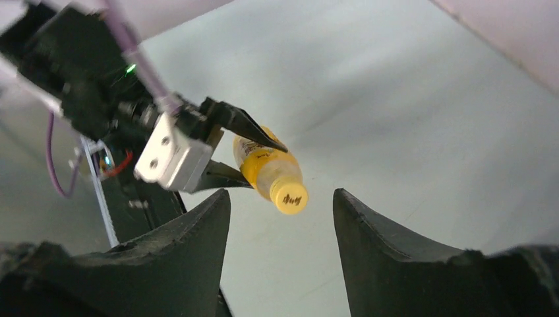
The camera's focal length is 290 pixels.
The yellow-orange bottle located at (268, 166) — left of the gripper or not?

Yes

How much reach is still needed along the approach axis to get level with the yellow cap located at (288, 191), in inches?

2.0

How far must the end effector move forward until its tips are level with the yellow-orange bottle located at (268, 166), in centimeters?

8.8

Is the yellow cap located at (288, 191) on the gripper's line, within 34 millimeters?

No

